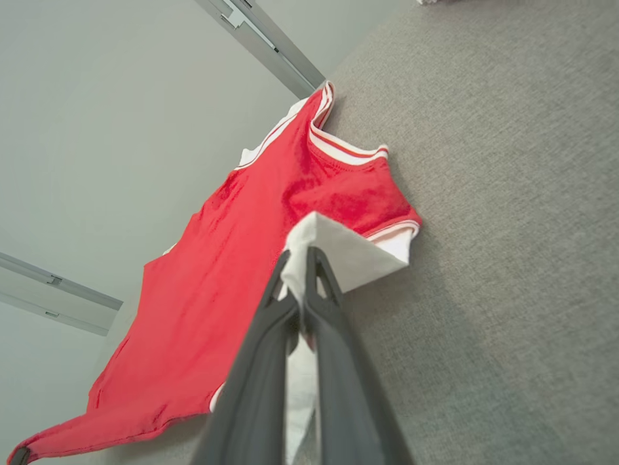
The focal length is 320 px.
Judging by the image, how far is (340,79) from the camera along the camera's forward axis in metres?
0.37

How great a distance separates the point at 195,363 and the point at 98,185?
771 mm

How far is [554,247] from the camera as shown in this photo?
0.448 feet

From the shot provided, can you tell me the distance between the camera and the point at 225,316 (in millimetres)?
277

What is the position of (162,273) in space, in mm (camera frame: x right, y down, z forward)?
(-221, 61, 468)

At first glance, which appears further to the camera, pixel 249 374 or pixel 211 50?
pixel 211 50

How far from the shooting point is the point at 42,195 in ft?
2.72

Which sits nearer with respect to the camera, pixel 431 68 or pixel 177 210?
pixel 431 68

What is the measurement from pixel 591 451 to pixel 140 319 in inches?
18.62

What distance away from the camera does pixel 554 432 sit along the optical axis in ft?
0.38

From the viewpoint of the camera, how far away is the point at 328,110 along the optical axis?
12.43 inches

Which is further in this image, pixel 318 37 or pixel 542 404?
pixel 318 37

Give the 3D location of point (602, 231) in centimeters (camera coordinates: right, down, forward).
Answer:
(11.3, -0.1, 12.8)

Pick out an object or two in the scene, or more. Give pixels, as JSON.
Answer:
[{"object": "white sleeve", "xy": [329, 249]}]

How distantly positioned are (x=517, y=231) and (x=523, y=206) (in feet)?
0.04

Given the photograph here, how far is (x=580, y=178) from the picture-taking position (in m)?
0.14

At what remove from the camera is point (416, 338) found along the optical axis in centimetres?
16.0

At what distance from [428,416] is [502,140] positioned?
14.1 centimetres
